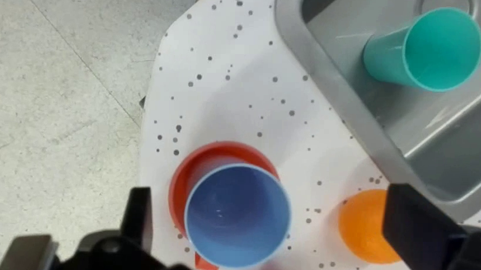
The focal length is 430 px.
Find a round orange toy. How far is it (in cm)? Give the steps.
Position in the image: (365, 228)
Edges: (358, 193), (373, 263)
Size in the image = √((373 − 358)² + (263 − 193)²) = 72 px
True size ≈ 4.0 cm
Distance = focal length × true size ÷ size in the image = 430 × 4.0 ÷ 72 = 23.9 cm
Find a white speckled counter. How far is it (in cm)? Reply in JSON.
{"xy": [232, 88], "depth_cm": 25.7}
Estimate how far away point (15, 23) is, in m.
0.76
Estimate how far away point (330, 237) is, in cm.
27.3
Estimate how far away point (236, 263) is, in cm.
20.4
